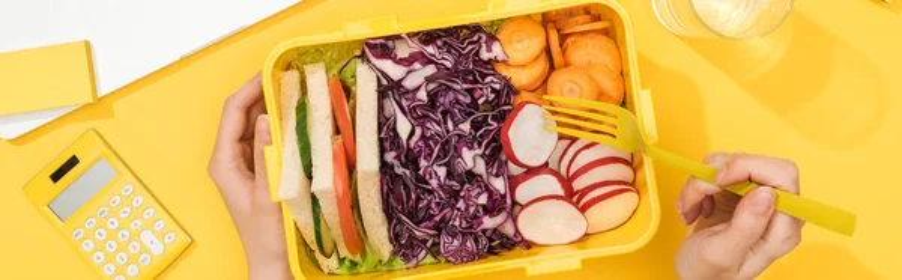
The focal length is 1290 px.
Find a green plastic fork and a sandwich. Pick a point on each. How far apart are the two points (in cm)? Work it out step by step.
Green plastic fork: pixel (633, 140), depth ~ 65.5 cm
Sandwich: pixel (335, 163), depth ~ 67.5 cm
Gap in the image plane ~ 15.4 cm
Depth gap = 67.5 - 65.5 = 2.0 cm
Total distance = sqrt(gap in the image plane**2 + depth gap**2) = sqrt(15.4**2 + 2.0**2) = 15.5 cm
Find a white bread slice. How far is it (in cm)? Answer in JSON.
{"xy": [370, 161], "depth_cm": 68.5}
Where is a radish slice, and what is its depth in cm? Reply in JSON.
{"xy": [550, 222], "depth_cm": 68.7}
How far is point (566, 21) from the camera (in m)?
0.708
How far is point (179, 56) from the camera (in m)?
0.742
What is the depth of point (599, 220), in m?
0.687
